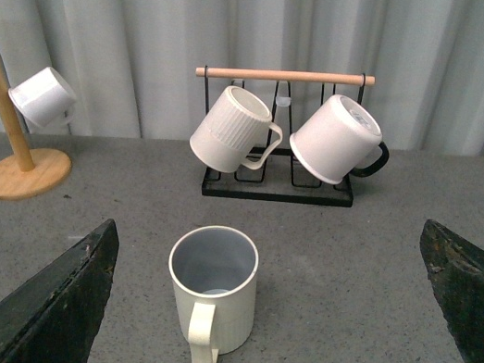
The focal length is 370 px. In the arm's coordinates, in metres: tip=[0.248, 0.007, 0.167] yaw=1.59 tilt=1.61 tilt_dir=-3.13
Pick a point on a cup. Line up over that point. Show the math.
Cup: pixel (214, 286)
Going straight down, the gripper lands: below the image
Error right in the image ≈ -0.036 m
Error up in the image ≈ 0.214 m
Image right, in the arm's axes = (cos(yaw), sin(yaw)) = (cos(1.59), sin(1.59)) = (-0.019, 1.000)
Image up, in the arm's axes = (-sin(yaw), cos(yaw)) = (-1.000, -0.019)
Move = error right × image right + error up × image up = -0.036 × (-0.019, 1.000) + 0.214 × (-1.000, -0.019) = (-0.213, -0.040) m
Goal = tip + move = (0.248, 0.007) + (-0.213, -0.040) = (0.035, -0.033) m
Length of the move = √((-0.213)² + (-0.040)²) = 0.217 m
Already lined up (within 0.02 m)? 0.217 ≥ 0.02, so no
